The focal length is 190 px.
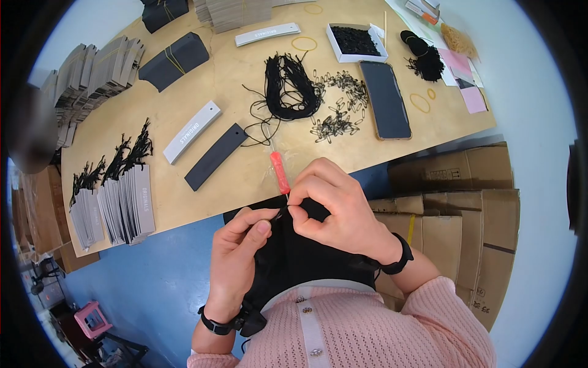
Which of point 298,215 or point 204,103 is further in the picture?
point 204,103

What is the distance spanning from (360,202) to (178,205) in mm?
290

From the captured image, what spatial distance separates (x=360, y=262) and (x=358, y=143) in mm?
192

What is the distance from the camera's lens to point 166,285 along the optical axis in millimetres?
1020

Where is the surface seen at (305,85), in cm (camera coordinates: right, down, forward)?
(1.8, -17.5, 28.7)

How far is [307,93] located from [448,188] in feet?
2.509

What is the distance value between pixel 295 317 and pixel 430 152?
943mm

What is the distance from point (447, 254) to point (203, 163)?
85.1 cm

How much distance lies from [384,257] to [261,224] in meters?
0.166

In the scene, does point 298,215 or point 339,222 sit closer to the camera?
point 339,222

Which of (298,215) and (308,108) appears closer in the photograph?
(298,215)

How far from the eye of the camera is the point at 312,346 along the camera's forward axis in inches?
6.50

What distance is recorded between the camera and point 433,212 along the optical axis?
618 millimetres

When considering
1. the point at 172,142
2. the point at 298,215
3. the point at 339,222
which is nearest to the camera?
the point at 339,222

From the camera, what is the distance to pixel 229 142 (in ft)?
0.926

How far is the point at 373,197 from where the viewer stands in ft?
3.414

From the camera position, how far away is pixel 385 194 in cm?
103.6

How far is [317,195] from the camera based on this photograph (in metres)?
0.185

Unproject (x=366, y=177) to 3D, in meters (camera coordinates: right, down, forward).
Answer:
(0.425, -0.066, 1.076)

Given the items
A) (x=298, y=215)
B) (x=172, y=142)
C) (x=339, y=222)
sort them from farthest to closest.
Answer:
1. (x=172, y=142)
2. (x=298, y=215)
3. (x=339, y=222)

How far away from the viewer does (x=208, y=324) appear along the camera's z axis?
0.211m

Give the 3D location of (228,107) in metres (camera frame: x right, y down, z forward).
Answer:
(-0.116, -0.140, 0.289)

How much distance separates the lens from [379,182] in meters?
1.053
